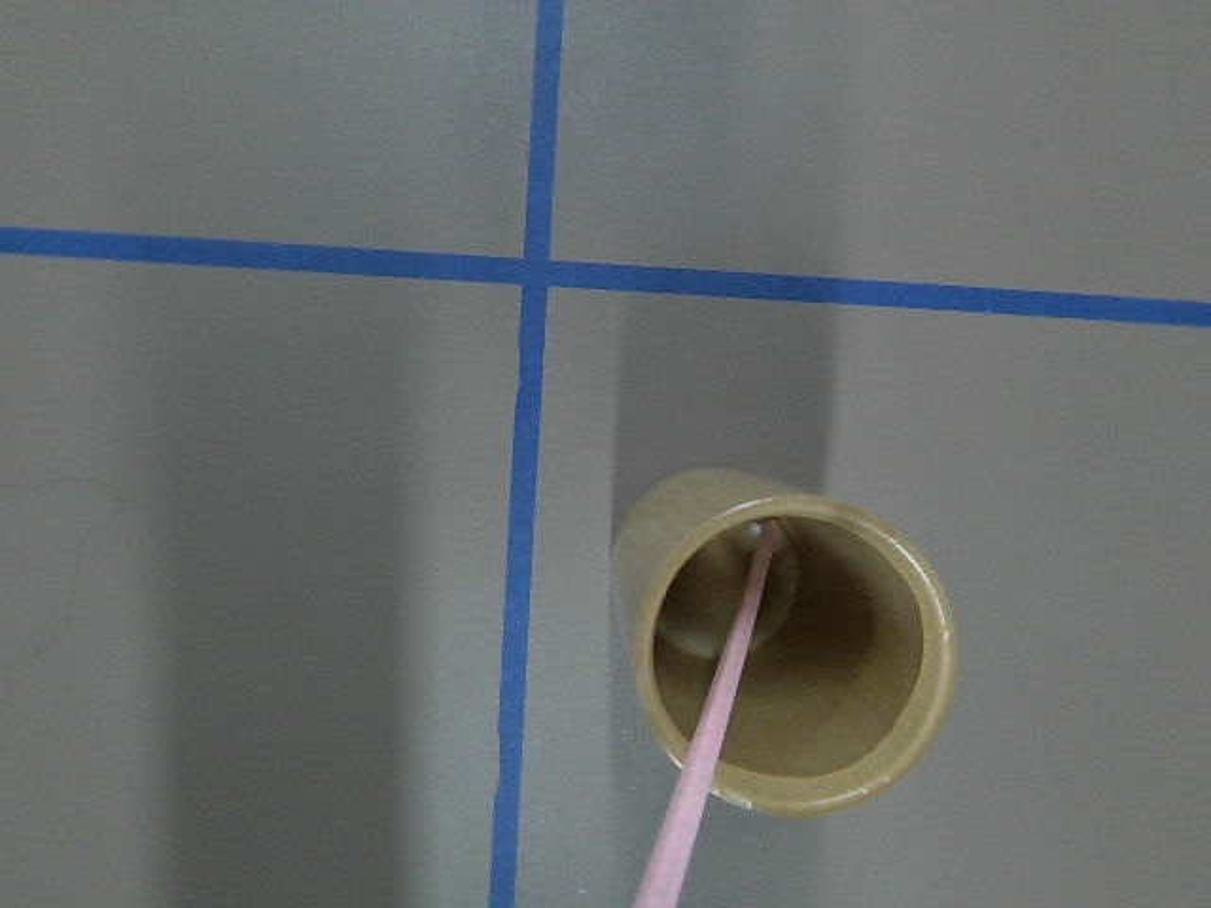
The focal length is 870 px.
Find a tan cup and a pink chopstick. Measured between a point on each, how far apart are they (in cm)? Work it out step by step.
Tan cup: pixel (795, 644), depth ≈ 31.8 cm
Pink chopstick: pixel (702, 750), depth ≈ 21.3 cm
Offset in the image plane ≈ 4.5 cm
Depth offset = 31.8 − 21.3 = 10.5 cm
Total distance = √(offset in the image plane² + depth offset²) = √(4.5² + 10.5²) = 11.4 cm
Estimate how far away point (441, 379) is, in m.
0.337
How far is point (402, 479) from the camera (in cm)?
33.7
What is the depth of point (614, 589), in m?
0.342
